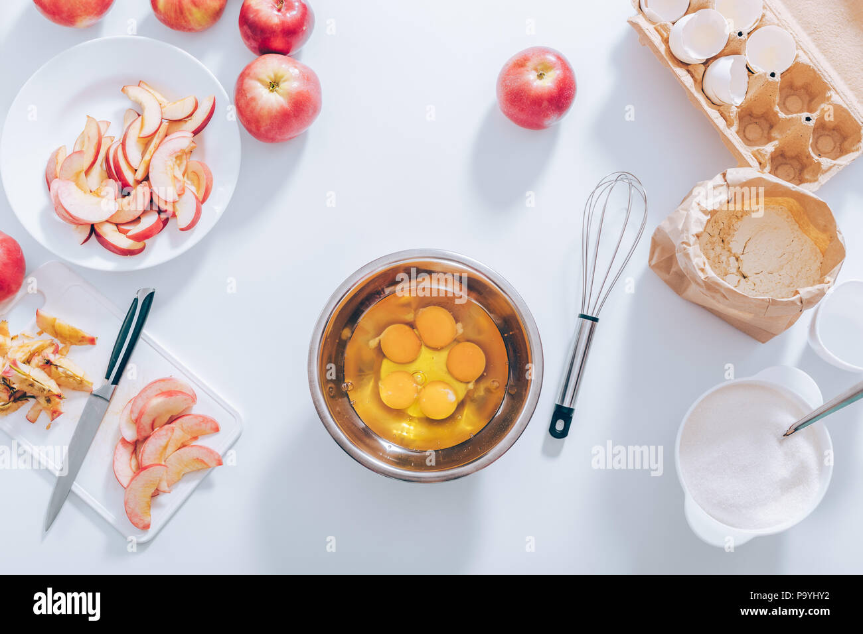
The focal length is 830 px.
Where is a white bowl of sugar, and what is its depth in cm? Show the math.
Pixel: (753, 457)
Opposite edges: (713, 545), (794, 367)
Size in pixels = sqrt((794 - 713)^2 + (545 - 367)^2) = 196 px
True size ≈ 17.8 cm
Depth = focal length * true size / size in pixels = 830 * 17.8 / 196 = 75.4 cm
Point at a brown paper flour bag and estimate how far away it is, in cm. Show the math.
Pixel: (715, 290)
Opposite edges: (652, 243), (843, 257)
Size in pixels = sqrt((843 - 652)^2 + (257 - 243)^2) = 192 px
True size ≈ 16.4 cm
Depth = focal length * true size / size in pixels = 830 * 16.4 / 192 = 70.9 cm
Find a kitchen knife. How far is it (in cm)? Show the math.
Pixel: (100, 400)
Opposite edges: (45, 530), (149, 288)
Size in pixels = sqrt((149 - 45)^2 + (530 - 288)^2) = 263 px
True size ≈ 24.5 cm
Depth = focal length * true size / size in pixels = 830 * 24.5 / 263 = 77.3 cm
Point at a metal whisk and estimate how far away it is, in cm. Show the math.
Pixel: (603, 280)
Opposite edges: (557, 436), (627, 172)
Size in pixels = sqrt((627 - 557)^2 + (436 - 172)^2) = 273 px
True size ≈ 26.2 cm
Depth = focal length * true size / size in pixels = 830 * 26.2 / 273 = 79.7 cm
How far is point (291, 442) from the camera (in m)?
0.787
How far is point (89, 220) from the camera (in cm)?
74.0
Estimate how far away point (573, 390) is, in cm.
77.0
